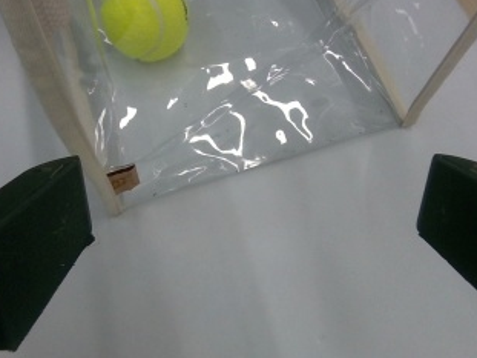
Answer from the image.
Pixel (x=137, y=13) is 56 millimetres above the table.
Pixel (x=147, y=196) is 0 millimetres above the table.
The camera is 240 millimetres above the table.
